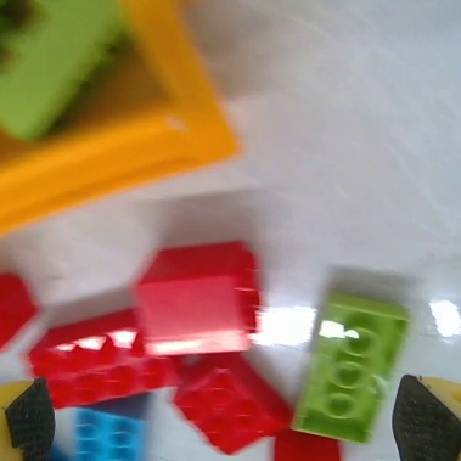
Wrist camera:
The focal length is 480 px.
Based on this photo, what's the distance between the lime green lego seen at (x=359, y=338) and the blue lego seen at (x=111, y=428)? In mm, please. roughly 116 mm
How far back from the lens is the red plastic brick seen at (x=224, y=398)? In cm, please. roughly 19.9 cm
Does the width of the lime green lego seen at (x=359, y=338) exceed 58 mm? nope
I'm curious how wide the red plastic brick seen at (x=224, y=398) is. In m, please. roughly 0.042 m
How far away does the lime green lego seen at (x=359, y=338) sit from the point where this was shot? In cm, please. roughly 19.0 cm
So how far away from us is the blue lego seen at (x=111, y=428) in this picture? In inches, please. roughly 8.4 in
